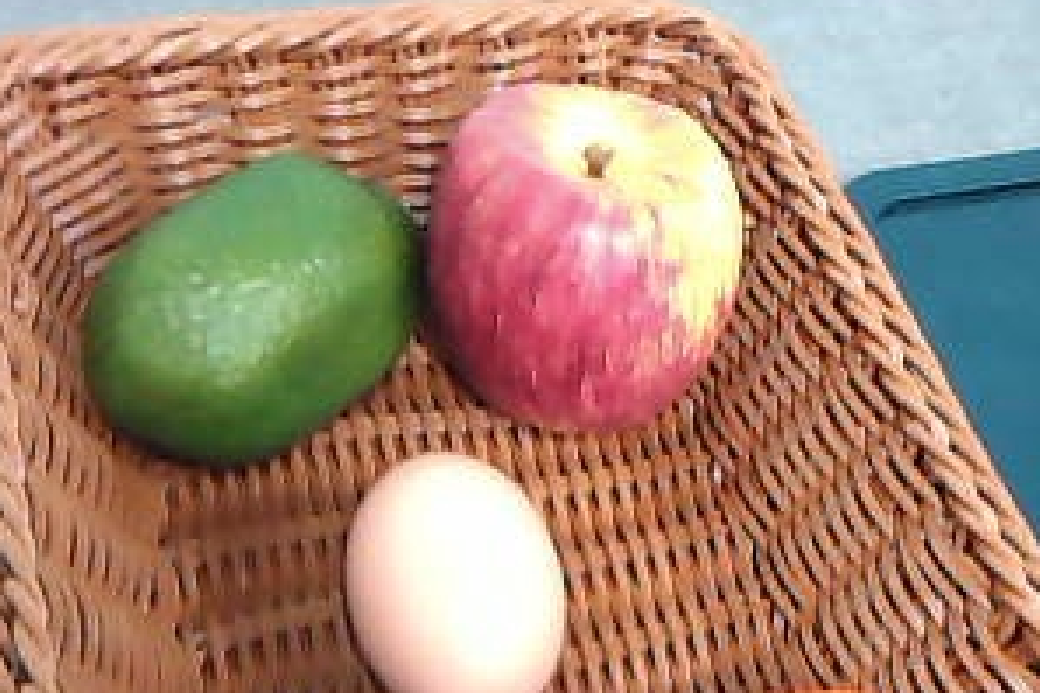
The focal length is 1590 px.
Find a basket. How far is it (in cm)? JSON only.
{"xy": [43, 582], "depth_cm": 28.0}
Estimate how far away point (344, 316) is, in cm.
33.8
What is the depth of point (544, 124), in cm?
34.4
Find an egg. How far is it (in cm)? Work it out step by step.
Location: (456, 589)
Edge pixels: (348, 591), (565, 591)
Span in the image = 565 - 348 = 217 px
Physical span ~ 4.3 cm
Distance = focal length * physical span / span in the image = 1590 * 4.3 / 217 = 31.5 cm
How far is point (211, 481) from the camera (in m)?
0.359
